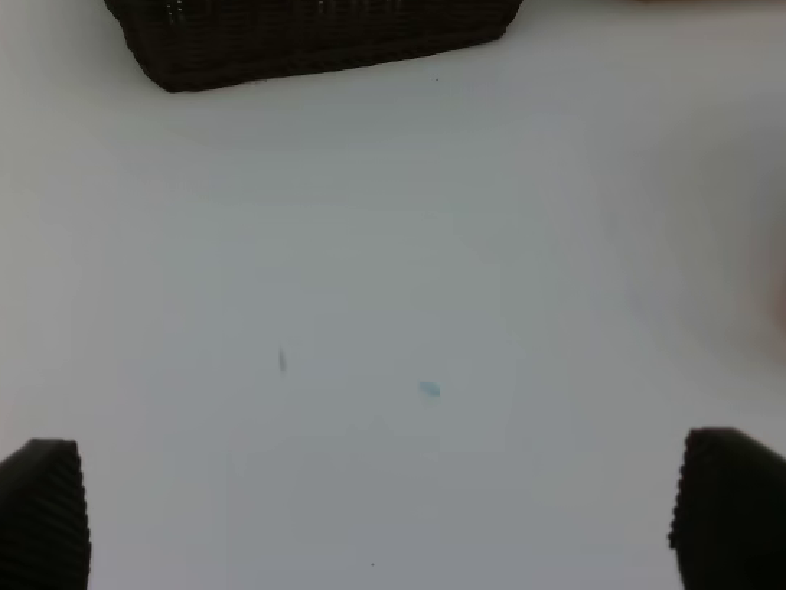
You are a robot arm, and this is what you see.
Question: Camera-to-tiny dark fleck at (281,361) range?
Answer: approximately 16.8 in

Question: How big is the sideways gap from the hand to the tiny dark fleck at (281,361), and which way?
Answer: left 1.5 in

